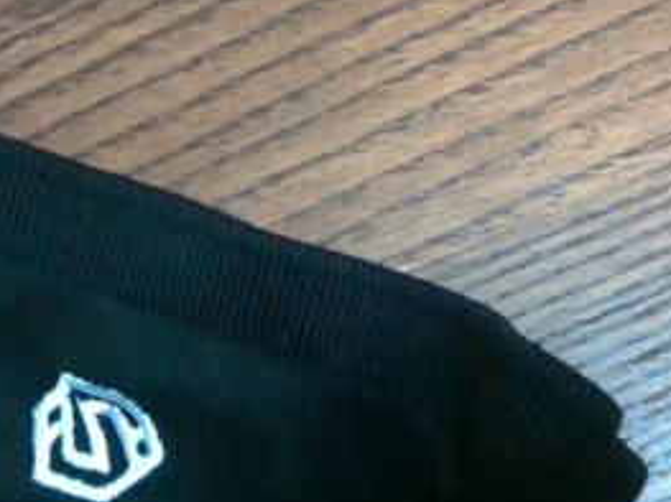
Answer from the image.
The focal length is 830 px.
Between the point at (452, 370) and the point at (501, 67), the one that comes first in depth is the point at (452, 370).
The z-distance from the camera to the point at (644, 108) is 13.0 centimeters.
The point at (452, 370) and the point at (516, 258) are 2.6 centimeters apart.
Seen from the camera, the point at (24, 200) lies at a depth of 12.4 centimeters.
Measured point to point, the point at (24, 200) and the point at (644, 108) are 9.4 centimeters apart.
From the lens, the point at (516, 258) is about 12.5 centimeters away.
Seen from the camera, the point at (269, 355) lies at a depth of 11.2 centimeters.
